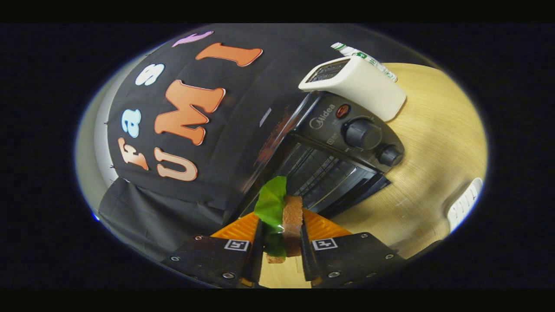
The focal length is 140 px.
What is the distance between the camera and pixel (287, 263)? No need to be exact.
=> 292 mm from the camera.
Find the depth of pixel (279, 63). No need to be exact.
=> I'd say 391 mm.
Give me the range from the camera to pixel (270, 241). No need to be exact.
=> The depth is 102 mm.
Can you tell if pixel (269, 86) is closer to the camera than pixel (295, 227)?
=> no
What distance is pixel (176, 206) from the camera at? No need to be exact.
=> 755 mm.
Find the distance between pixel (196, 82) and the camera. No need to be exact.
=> Looks like 380 mm.
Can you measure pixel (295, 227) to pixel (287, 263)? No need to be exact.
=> It comes to 323 mm.
